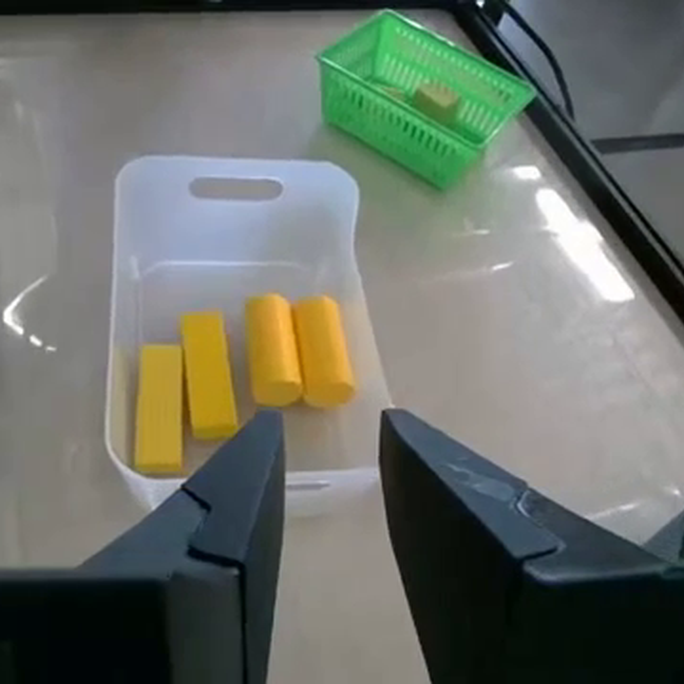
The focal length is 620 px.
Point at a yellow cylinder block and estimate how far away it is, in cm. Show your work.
Position in the image: (325, 369)
Edges: (316, 296), (331, 405)
Apparent size = √((331 - 316)² + (405 - 296)²) = 110 px
Actual size ≈ 6.6 cm
Depth = focal length × actual size / apparent size = 620 × 6.6 / 110 = 37.2 cm
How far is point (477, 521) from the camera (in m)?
0.067
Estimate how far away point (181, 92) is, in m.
0.516
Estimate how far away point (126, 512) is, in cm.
31.6
